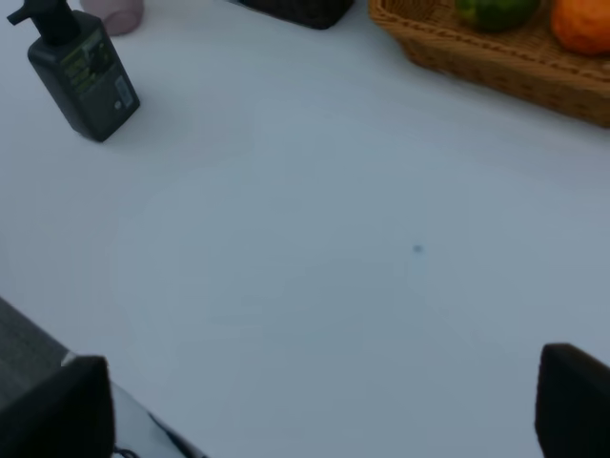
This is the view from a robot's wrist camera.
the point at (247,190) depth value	50.3 cm
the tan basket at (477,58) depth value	48.4 cm
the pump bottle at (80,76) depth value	49.3 cm
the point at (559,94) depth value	48.2 cm
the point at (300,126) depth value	54.0 cm
